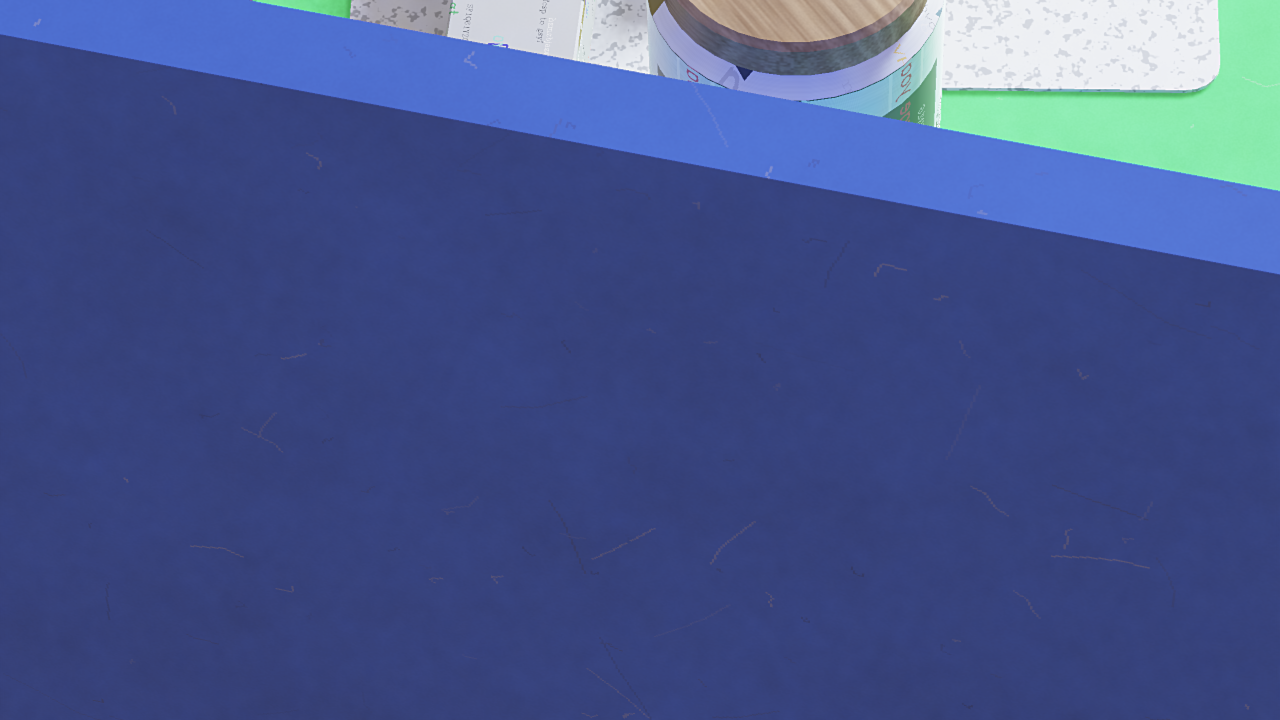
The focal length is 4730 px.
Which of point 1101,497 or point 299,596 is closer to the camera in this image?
point 1101,497

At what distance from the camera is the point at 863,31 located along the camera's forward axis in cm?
133.8

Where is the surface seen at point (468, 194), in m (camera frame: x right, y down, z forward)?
(-0.035, -0.034, 0.976)

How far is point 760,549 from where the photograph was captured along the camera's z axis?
41.86 inches

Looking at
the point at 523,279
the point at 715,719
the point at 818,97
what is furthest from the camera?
the point at 818,97

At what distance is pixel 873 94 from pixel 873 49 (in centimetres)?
1.6

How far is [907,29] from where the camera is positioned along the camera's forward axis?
4.435 ft

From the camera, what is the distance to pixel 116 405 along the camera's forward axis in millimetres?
1082

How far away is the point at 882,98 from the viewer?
1.36 m

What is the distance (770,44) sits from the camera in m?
1.34

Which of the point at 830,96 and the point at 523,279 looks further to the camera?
the point at 830,96

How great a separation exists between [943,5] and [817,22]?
48 millimetres

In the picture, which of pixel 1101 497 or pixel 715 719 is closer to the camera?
pixel 1101 497

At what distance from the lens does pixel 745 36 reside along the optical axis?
1337mm

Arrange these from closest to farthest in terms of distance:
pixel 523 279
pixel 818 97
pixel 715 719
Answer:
pixel 523 279 < pixel 715 719 < pixel 818 97

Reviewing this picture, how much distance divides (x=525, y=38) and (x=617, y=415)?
460 mm

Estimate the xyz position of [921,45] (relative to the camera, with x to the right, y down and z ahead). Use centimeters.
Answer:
(8.1, -9.0, 135.8)

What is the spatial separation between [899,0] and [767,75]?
43 mm

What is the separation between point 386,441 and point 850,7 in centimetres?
32.3

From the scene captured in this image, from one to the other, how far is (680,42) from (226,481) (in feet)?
1.00

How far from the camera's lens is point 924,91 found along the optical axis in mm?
1380

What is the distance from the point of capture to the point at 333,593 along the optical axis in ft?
3.70

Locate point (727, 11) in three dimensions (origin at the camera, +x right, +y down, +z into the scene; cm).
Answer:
(2.5, -9.9, 134.2)
